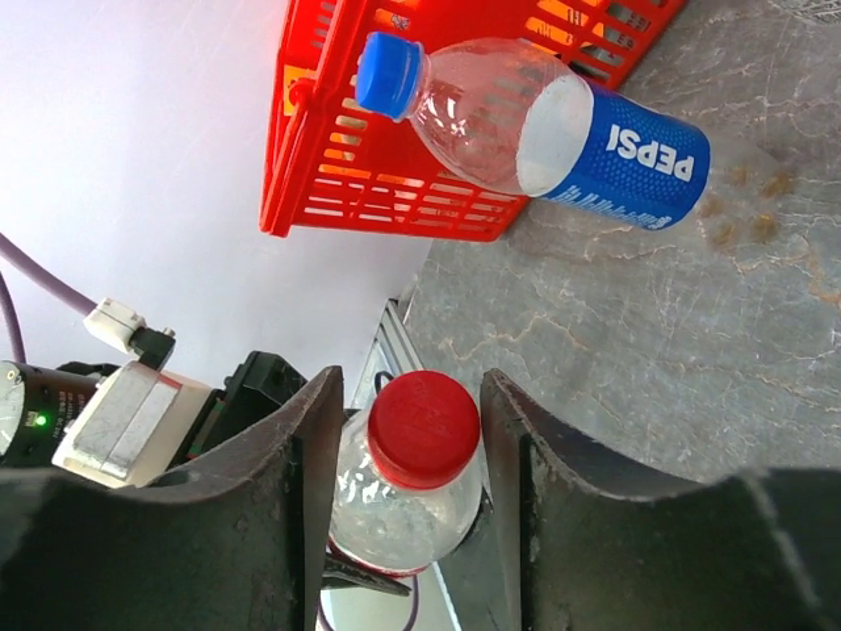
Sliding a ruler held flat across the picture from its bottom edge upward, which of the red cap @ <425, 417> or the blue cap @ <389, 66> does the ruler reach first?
the red cap
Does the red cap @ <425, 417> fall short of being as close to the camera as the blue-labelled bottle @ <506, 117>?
no
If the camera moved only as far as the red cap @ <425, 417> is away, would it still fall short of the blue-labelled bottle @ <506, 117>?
yes
